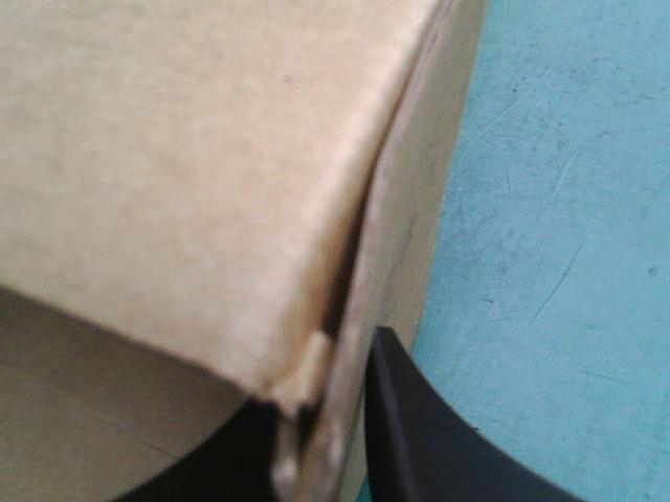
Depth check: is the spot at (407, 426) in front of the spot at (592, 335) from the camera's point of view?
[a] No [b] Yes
b
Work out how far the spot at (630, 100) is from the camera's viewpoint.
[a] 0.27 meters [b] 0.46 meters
a
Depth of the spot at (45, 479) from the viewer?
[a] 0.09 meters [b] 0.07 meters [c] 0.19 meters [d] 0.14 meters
c
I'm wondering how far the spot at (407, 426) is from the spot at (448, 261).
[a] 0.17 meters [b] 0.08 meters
a
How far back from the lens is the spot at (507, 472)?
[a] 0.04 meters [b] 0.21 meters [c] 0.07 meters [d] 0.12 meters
c
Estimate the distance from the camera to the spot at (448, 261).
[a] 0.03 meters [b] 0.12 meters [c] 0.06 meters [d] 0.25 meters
d
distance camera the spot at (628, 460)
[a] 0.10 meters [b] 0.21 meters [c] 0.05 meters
b
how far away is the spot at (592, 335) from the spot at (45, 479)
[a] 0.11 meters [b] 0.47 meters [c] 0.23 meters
c
